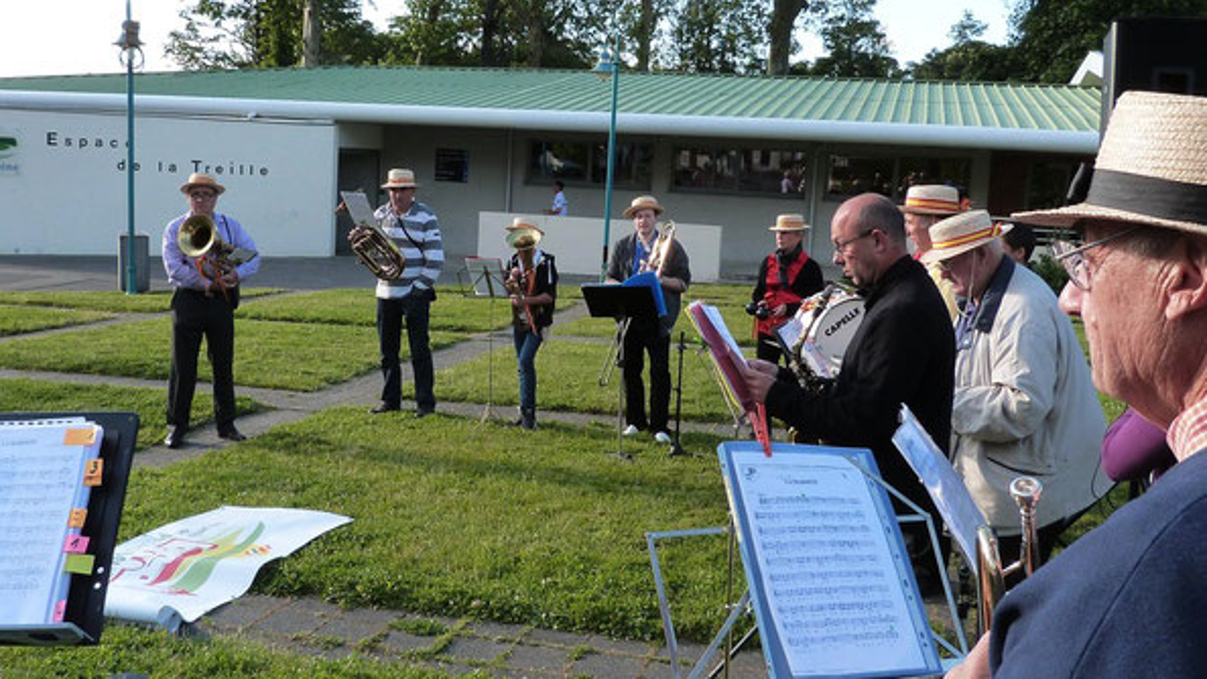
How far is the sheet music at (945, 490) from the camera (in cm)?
247.7
